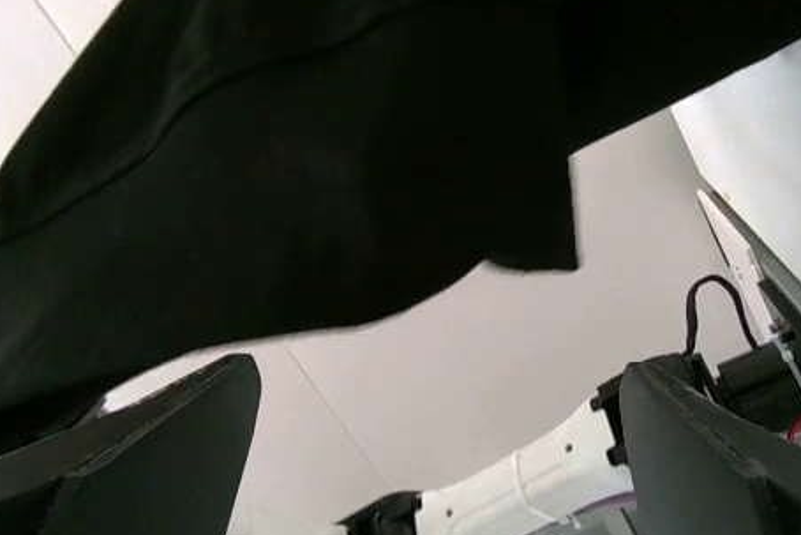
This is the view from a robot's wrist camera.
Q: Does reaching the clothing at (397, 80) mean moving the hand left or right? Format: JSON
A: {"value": "left"}
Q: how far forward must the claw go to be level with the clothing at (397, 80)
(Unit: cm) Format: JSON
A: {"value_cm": 6.6}
